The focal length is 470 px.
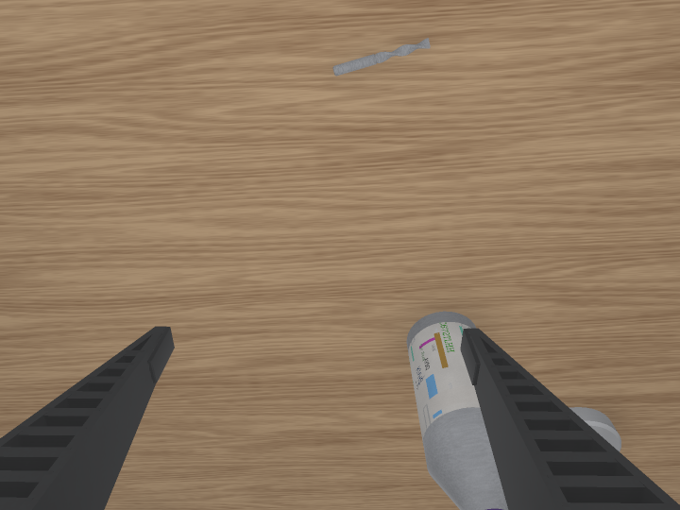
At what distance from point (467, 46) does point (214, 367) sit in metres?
0.349

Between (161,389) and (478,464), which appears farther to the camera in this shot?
(161,389)

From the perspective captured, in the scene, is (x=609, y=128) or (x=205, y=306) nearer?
(x=609, y=128)

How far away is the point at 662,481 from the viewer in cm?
52.5

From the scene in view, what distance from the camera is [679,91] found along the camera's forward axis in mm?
320

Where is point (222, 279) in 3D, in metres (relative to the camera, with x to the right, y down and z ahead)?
(-0.100, 0.021, 0.401)

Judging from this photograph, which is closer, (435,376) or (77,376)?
(435,376)

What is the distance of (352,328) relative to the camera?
425 mm

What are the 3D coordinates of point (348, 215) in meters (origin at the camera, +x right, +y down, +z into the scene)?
(0.007, -0.031, 0.370)

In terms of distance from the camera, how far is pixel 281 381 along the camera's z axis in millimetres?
459

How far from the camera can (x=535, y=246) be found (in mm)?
381

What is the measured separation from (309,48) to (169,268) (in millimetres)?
211

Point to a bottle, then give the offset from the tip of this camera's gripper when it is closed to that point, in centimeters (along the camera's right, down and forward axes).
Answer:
(451, 415), offset (8.5, 7.8, 14.5)

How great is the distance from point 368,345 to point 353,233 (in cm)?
11.6

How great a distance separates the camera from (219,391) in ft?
1.532

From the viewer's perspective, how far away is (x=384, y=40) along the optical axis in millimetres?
307

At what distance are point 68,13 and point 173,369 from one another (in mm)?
306

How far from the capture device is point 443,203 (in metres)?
0.364
